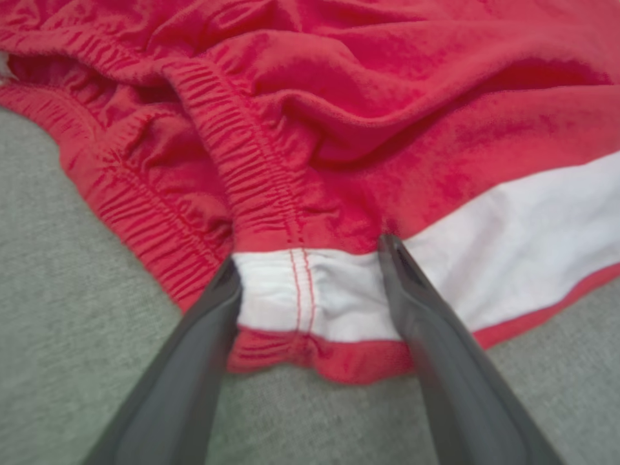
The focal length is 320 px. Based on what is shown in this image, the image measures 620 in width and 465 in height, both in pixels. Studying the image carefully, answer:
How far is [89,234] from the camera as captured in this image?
0.11 metres

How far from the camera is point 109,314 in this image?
9.5cm

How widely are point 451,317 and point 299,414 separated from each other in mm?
48

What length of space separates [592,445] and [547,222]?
0.07 metres

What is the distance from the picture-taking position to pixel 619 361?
9.3 centimetres

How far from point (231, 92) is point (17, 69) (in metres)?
0.12

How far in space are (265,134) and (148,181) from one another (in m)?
0.04

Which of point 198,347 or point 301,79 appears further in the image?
point 301,79

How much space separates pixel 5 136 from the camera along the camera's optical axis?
136 millimetres

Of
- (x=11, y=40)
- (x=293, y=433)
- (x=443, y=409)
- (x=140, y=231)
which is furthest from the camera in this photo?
(x=11, y=40)

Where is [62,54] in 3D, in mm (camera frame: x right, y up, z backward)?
(-105, 75, -132)

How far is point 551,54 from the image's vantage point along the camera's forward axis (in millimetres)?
109

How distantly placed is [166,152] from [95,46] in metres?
0.07

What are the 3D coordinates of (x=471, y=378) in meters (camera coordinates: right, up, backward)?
(0.031, -0.028, -0.059)

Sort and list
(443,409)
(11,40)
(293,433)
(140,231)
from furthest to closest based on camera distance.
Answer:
1. (11,40)
2. (140,231)
3. (293,433)
4. (443,409)

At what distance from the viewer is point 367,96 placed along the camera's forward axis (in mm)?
105

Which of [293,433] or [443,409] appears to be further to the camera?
[293,433]

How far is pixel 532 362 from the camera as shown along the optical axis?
9.3 cm

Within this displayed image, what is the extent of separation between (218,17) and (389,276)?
0.372 feet

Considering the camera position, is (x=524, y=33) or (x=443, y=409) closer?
(x=443, y=409)

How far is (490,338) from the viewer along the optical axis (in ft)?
0.31

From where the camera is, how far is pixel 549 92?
0.363 feet

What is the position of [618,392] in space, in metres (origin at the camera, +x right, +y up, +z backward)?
(0.095, -0.050, -0.089)
